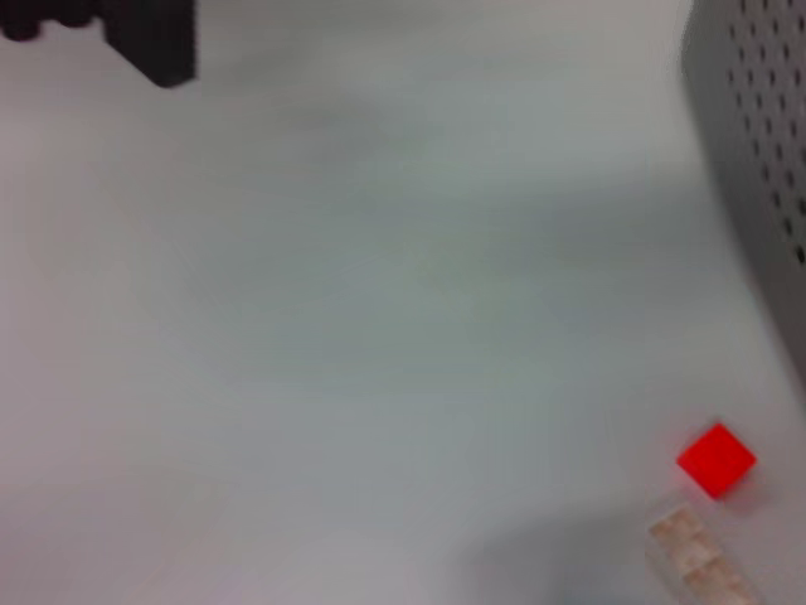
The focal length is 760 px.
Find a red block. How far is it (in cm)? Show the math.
Pixel: (715, 456)
Endpoints: (695, 483), (739, 439)
Apparent size = √((739 − 695)² + (483 − 439)²) = 62 px
Physical size ≈ 1.9 cm
Depth = focal length × physical size / apparent size = 760 × 1.9 / 62 = 23.3 cm
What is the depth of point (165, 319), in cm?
26.8
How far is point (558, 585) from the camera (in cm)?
22.2
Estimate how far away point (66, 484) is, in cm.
24.1
